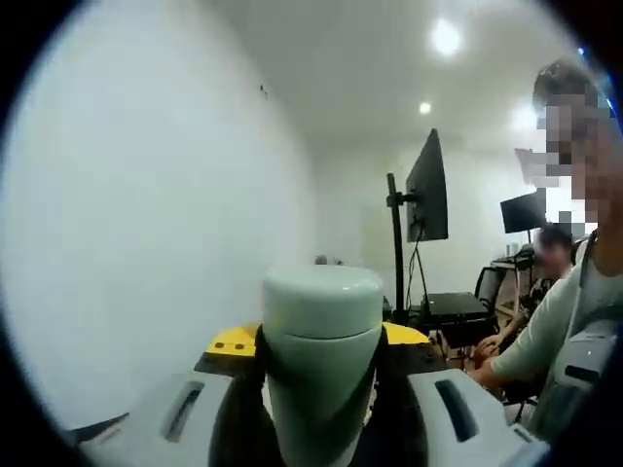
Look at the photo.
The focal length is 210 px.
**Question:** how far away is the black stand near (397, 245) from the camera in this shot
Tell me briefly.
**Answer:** I'd estimate 33.3 inches.

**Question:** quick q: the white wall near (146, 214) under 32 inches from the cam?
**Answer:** Yes

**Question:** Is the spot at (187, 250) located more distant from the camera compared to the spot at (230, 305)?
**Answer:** No

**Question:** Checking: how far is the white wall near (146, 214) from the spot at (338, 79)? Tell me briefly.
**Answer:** Estimated: 64.7 inches.

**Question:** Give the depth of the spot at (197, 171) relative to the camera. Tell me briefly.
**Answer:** It's roughly 25.4 inches from the lens.

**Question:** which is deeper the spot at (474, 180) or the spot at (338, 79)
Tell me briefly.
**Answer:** The spot at (474, 180) lies farther out.

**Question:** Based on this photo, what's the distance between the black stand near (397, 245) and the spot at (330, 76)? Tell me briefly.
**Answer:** 55.5 inches

